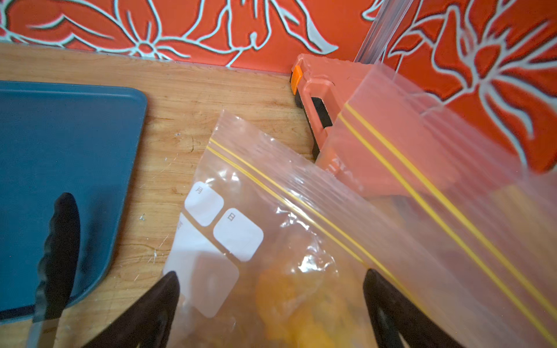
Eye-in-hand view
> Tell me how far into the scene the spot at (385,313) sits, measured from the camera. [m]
I'd estimate 0.082 metres.
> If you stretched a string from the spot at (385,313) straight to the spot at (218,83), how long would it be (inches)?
I get 15.2 inches.
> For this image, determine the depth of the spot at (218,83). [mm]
I'd say 369 millimetres.
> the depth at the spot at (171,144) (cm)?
About 27.3 centimetres from the camera.
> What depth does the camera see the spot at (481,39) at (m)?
The depth is 0.259 metres.
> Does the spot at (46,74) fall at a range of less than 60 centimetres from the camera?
yes
